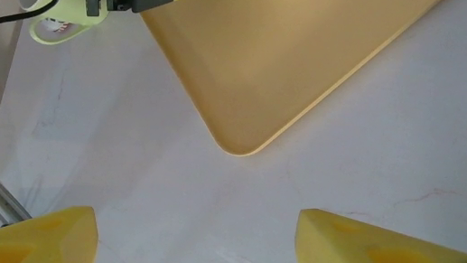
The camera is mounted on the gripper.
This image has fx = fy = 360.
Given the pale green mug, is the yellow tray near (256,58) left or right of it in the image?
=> right
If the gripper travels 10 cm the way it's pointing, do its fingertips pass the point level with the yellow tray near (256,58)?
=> no
